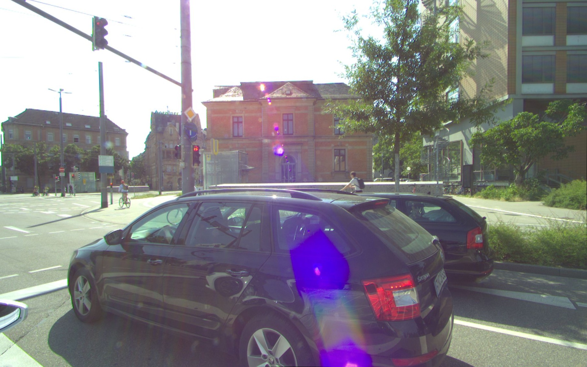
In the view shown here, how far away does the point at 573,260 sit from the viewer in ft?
18.4

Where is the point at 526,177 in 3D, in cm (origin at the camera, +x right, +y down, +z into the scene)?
(1960, -92, 2535)

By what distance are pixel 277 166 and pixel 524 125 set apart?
76.3 feet

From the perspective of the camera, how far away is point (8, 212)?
18179 millimetres

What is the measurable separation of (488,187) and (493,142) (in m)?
3.34

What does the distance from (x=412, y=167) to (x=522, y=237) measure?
122 feet

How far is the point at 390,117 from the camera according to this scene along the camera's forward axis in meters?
7.56

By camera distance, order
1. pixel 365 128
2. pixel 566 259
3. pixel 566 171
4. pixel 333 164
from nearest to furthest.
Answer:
pixel 566 259
pixel 365 128
pixel 566 171
pixel 333 164

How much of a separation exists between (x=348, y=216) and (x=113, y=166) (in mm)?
25266

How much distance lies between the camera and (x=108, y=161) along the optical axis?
74.2 feet

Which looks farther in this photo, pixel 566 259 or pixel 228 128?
pixel 228 128

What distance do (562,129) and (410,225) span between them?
23179 mm

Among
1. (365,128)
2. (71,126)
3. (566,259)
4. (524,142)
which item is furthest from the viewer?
(71,126)

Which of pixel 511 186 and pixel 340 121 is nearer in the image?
pixel 340 121

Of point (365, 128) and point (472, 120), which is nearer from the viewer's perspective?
point (472, 120)

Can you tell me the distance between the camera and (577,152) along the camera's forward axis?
22072 millimetres

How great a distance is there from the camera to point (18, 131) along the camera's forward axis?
229 ft

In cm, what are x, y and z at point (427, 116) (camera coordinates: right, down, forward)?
(299, -157, 669)

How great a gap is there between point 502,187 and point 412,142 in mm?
22411

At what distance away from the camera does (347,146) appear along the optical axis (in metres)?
35.9

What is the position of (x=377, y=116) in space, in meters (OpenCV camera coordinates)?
(1.99, -1.66, 7.16)

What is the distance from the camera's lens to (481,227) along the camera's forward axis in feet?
13.4

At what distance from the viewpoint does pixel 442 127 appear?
7976 millimetres
